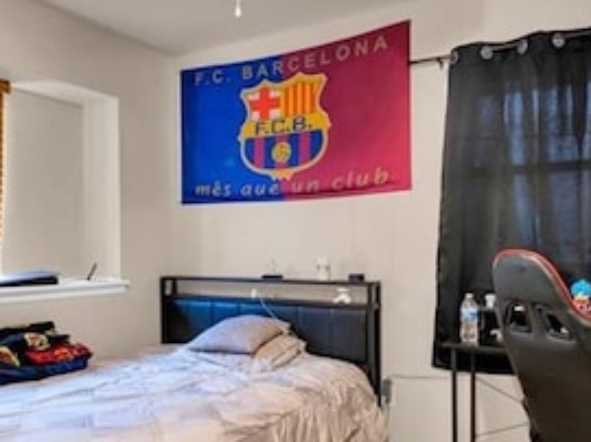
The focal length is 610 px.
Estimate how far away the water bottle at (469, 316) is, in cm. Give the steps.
Opposite edges: (469, 292), (469, 345)
Physical span ≈ 25.9 cm
Apparent span = 345 - 292 = 53 px
Distance from the camera = focal length * physical span / apparent span = 610 * 25.9 / 53 = 298.1 cm
